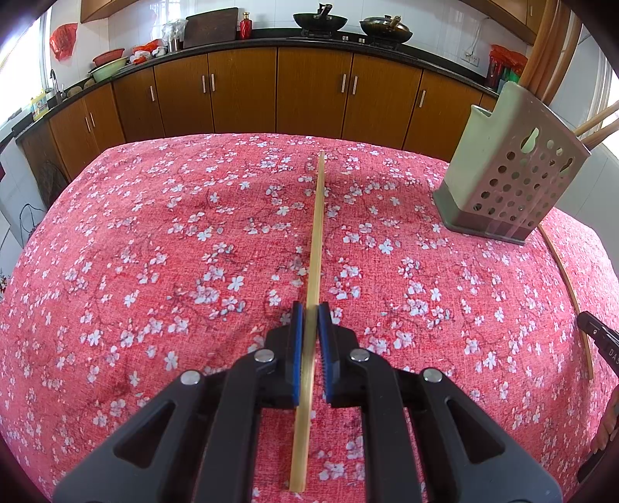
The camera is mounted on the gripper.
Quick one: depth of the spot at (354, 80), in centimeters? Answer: ~97.0 cm
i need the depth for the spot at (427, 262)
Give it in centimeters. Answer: ~15.9 cm
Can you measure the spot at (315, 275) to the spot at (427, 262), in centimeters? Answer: ~8.6 cm
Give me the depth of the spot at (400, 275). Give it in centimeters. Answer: ~15.0 cm
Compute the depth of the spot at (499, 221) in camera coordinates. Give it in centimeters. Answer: ~17.2 cm
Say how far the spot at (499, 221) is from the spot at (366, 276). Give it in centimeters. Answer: ~15.5 cm
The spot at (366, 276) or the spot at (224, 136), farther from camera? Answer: the spot at (224, 136)
